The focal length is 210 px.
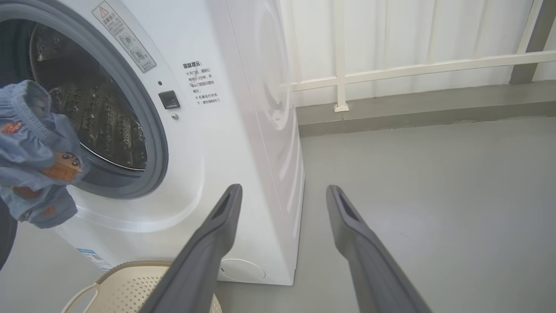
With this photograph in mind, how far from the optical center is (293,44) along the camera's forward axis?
3.473 ft

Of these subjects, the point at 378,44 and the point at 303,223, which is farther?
the point at 378,44

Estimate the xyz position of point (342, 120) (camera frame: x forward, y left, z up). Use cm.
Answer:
(106.2, -32.6, 26.9)

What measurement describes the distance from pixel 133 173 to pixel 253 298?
402mm

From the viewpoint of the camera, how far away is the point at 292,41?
3.444ft

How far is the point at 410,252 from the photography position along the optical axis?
0.52 metres

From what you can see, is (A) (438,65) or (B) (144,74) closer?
(B) (144,74)

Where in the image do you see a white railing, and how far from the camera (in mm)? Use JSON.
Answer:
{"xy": [390, 69], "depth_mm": 1012}

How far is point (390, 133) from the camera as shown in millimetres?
1005

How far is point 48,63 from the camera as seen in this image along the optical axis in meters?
0.42

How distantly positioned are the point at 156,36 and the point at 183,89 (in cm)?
5.7

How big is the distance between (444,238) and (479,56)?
0.95 m

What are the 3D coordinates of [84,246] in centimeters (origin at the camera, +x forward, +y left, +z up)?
(54.9, 51.3, -19.4)

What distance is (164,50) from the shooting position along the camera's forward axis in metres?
0.22

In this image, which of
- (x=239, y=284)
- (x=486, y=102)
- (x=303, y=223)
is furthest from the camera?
(x=486, y=102)

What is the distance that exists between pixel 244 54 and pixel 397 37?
1.03m

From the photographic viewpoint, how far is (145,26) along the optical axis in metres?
0.21

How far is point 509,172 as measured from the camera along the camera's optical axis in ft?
2.16
